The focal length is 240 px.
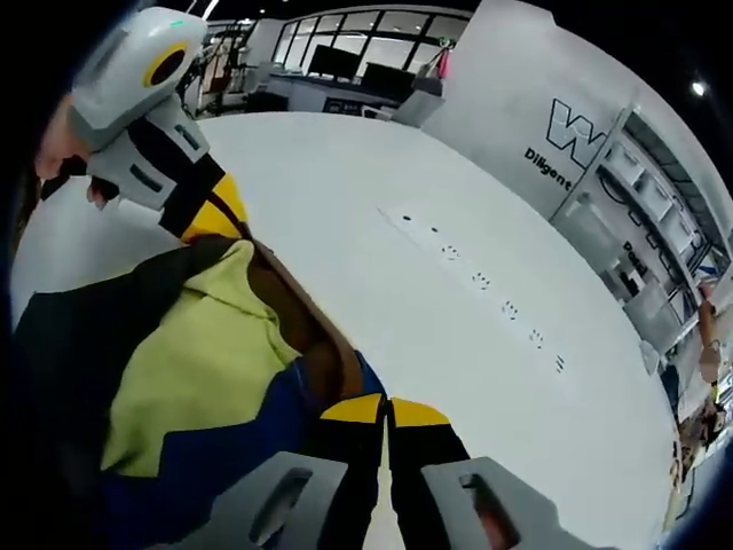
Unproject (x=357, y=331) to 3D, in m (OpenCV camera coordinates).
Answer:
(-0.014, 0.027, 0.144)

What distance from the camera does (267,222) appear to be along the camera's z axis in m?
0.177

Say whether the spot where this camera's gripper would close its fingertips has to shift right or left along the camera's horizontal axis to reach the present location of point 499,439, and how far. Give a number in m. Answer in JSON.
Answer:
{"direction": "right", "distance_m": 0.067}

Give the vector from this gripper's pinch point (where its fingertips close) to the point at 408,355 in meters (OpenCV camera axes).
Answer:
(0.006, -0.013, 0.017)

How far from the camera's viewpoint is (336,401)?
102 mm

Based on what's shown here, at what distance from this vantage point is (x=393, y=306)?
0.166 m

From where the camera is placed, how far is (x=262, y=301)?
0.129 meters

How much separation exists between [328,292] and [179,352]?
10.0 cm

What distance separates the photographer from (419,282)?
19.2cm

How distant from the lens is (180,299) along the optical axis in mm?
102

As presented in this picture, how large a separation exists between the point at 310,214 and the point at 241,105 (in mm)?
4028

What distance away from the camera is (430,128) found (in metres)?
2.141

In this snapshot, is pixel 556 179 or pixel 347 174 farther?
pixel 556 179

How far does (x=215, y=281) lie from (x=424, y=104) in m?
2.057

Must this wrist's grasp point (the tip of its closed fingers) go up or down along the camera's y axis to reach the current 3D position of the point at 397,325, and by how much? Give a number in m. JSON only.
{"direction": "up", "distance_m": 0.030}

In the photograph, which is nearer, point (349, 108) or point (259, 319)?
point (259, 319)

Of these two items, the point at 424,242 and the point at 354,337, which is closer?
the point at 354,337

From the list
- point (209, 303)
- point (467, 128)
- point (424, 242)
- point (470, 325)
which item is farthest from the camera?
point (467, 128)

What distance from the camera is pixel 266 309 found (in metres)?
0.124

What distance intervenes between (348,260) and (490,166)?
242.5cm

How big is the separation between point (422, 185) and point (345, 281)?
0.246 meters

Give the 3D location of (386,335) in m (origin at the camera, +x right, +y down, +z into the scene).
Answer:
(0.004, 0.030, 0.149)

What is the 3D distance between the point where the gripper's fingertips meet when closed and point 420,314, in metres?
0.058

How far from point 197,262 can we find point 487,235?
32.5cm

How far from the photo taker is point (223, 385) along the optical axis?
8.9 cm

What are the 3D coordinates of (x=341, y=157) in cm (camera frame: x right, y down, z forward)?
(-5.7, -19.0, 31.6)

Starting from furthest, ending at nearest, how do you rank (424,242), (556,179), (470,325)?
(556,179) > (424,242) > (470,325)
